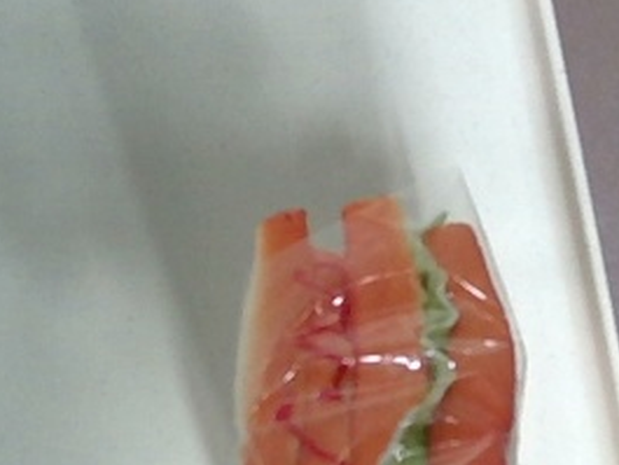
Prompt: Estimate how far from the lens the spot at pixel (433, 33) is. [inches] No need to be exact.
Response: Depth: 9 in.

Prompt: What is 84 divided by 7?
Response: 84 divided by 7 is 12.

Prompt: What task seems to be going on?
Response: Handling packaged food, perhaps picking or placing

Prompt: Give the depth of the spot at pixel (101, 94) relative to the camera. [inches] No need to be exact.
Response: Around 10 in.

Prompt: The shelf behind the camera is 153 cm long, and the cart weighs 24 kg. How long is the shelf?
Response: 153 cm

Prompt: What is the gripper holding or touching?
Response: Nothing visible; no gripper in view

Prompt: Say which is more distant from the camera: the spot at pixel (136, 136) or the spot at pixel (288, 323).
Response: The farther one is the spot at pixel (136, 136).

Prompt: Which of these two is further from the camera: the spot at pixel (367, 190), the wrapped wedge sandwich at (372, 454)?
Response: It would be the spot at pixel (367, 190).

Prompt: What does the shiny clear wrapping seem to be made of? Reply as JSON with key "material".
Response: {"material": "plastic"}

